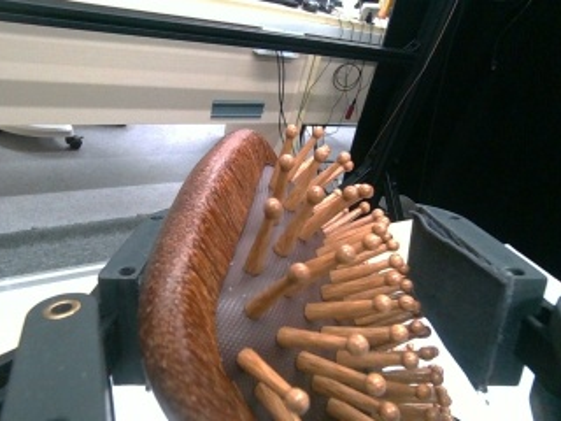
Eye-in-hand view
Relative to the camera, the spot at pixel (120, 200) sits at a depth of 1.41 m.
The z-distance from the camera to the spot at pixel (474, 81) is 1.30 m.
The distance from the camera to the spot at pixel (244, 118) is 1.45 m.
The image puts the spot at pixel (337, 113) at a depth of 1.65 m.
